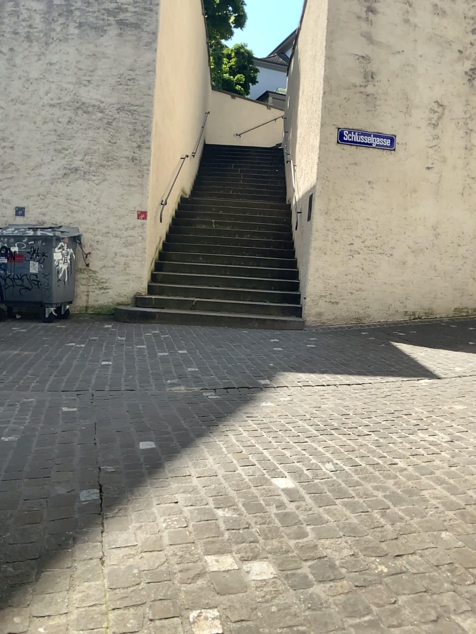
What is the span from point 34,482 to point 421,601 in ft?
5.21

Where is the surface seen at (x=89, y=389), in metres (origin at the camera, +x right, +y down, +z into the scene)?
(-1.14, 0.56, 4.01)

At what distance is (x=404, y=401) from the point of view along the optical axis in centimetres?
387

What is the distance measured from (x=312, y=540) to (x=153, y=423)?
1516 millimetres

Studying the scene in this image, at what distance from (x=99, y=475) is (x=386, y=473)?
135cm

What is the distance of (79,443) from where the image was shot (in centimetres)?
278

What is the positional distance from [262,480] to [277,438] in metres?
0.61

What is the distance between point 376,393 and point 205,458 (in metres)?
1.92

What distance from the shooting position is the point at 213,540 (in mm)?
1871

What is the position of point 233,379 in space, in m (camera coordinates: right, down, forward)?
(-0.05, 0.55, 4.55)

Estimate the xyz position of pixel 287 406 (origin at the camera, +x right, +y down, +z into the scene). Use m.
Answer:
(0.34, 0.64, 3.71)

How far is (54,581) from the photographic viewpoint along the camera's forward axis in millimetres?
1591

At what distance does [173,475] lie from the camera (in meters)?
2.40

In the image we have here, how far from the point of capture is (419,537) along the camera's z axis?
197 cm

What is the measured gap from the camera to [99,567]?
1.67 m

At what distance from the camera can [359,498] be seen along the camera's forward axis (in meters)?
2.26

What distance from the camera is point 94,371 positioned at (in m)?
4.61

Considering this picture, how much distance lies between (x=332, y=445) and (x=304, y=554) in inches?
44.3
